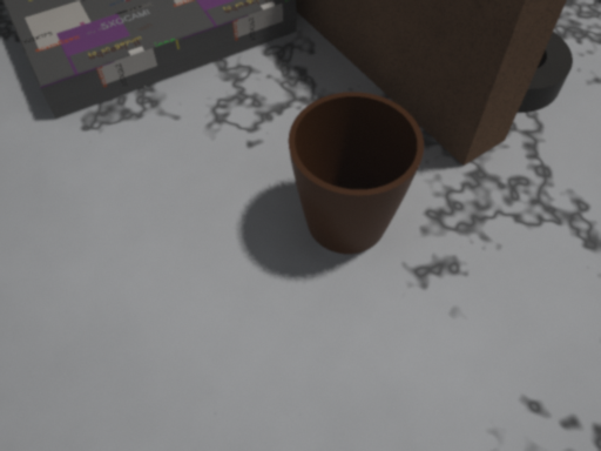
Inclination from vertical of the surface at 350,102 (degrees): 6 deg
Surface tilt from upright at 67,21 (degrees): 90 deg
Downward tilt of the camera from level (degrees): 57 deg
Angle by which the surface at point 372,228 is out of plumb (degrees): 9 deg
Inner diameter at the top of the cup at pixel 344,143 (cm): 5.3 centimetres
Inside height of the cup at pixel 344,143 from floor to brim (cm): 5.6 centimetres
